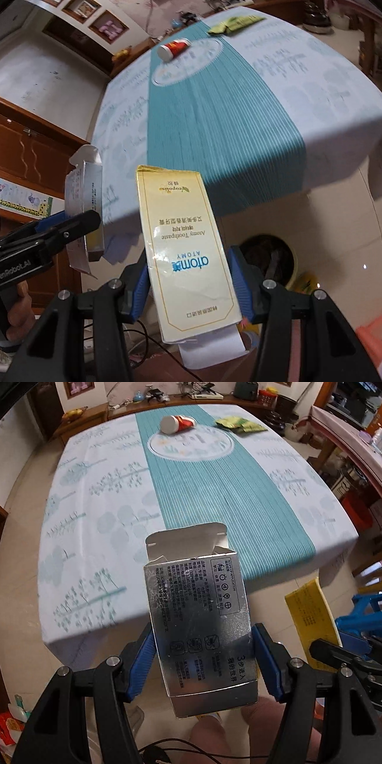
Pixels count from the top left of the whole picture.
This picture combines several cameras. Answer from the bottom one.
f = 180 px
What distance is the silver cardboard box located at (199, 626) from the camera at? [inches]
4.0 inches
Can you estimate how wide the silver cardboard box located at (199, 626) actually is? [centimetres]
5.8 centimetres
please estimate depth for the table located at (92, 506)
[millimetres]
256 millimetres
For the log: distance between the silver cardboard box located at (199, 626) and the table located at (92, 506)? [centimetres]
29.4 centimetres
